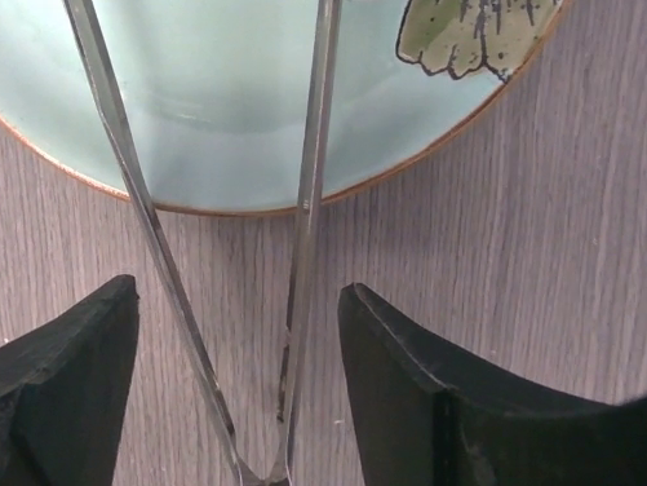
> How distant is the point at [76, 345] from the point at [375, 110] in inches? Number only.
4.5
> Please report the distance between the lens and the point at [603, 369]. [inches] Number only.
8.6
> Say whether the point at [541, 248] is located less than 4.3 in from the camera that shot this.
No.
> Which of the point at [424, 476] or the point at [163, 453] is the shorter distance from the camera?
point at [424, 476]
